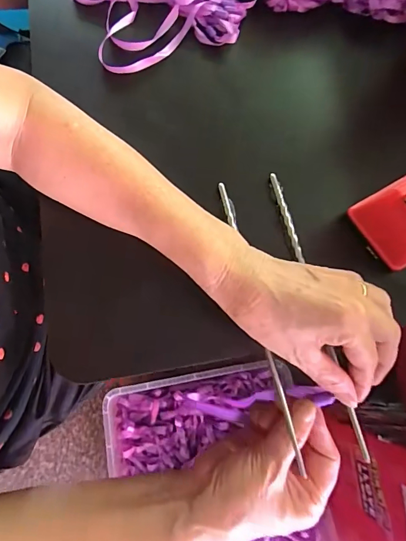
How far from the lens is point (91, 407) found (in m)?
1.036

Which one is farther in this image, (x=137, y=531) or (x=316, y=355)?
(x=137, y=531)

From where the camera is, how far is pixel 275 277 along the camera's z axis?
0.280 m

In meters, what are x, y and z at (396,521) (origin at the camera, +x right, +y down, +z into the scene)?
(0.185, 0.238, 0.490)

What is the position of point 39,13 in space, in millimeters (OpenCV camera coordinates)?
(-203, -322, 385)

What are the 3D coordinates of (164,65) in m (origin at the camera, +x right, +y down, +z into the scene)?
(-0.042, -0.227, 0.372)

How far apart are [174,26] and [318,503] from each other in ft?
1.503

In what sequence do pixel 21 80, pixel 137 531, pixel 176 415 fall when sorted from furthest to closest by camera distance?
pixel 176 415
pixel 137 531
pixel 21 80

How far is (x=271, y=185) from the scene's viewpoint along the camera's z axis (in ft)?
1.170

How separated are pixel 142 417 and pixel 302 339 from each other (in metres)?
0.467

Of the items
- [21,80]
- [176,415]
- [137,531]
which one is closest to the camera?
[21,80]

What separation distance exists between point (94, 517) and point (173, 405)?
1.144ft

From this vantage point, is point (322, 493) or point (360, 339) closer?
point (360, 339)

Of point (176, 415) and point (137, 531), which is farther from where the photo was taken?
point (176, 415)

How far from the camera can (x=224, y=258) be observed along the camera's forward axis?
277 mm

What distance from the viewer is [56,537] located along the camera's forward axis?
0.317 meters

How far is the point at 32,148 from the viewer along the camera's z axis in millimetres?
263

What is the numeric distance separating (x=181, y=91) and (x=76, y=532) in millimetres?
393

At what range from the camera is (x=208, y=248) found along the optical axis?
0.275m

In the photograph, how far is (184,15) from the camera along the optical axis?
38.5 centimetres

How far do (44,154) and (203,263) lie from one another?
0.483ft

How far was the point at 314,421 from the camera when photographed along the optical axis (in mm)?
331

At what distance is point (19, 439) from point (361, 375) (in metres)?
0.342
